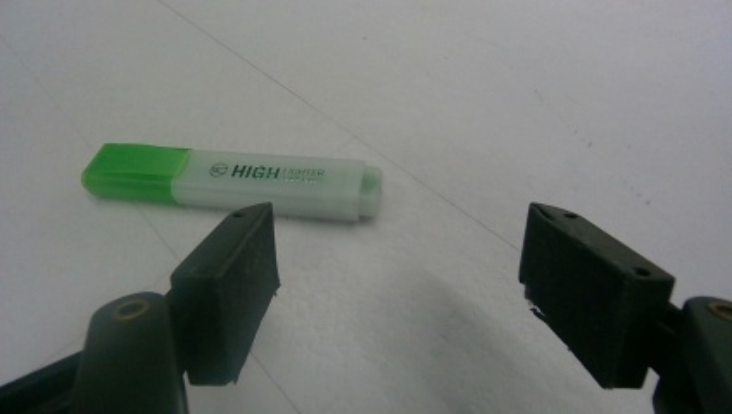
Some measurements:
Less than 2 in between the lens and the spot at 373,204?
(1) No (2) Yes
1
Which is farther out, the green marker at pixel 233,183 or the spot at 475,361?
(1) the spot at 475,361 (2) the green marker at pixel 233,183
2
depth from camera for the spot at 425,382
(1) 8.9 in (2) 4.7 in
2
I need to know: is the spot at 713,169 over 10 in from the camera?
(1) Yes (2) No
2
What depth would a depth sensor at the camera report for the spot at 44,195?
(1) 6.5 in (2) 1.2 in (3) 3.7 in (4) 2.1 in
1
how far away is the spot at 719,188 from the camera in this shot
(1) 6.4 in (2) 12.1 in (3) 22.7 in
1
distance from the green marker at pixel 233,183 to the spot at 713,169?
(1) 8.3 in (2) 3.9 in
1
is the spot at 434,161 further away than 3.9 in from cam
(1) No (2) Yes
2
